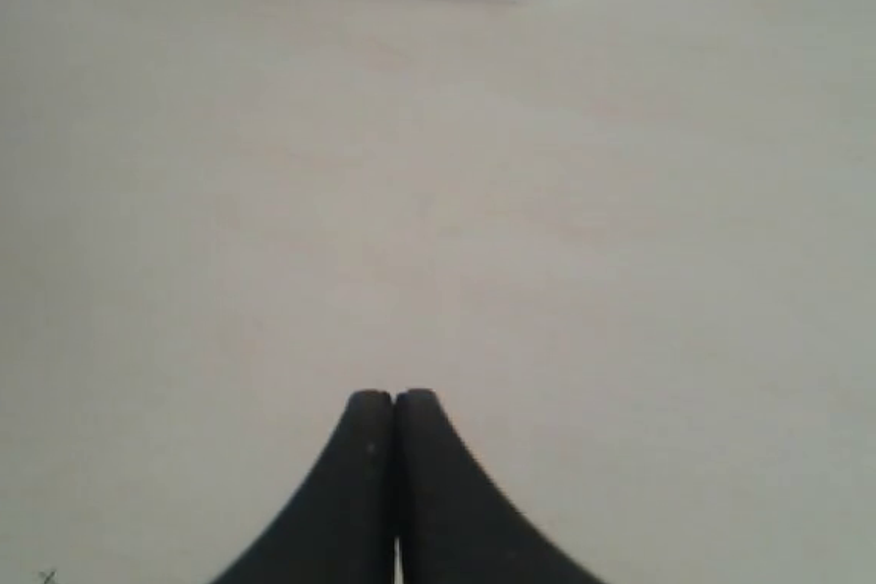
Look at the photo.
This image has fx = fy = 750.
Which way and how far, horizontally and vertically, to line the fingers up with the cross at x=46, y=578, in centimetres? Left by 13.3cm and down by 15.7cm
